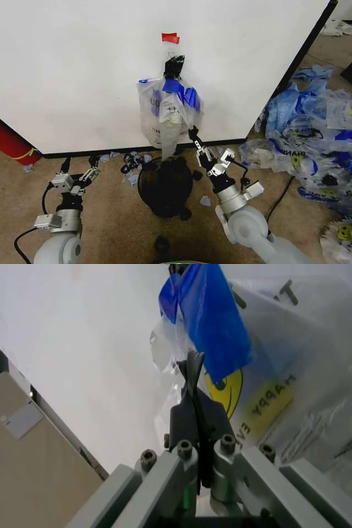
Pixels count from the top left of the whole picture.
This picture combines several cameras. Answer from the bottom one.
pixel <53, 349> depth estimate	0.646 meters
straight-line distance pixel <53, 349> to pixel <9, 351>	0.331 meters
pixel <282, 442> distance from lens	0.322 meters
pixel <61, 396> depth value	0.754 meters
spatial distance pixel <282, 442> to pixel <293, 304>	0.178 meters
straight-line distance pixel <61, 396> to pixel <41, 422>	1.556 meters
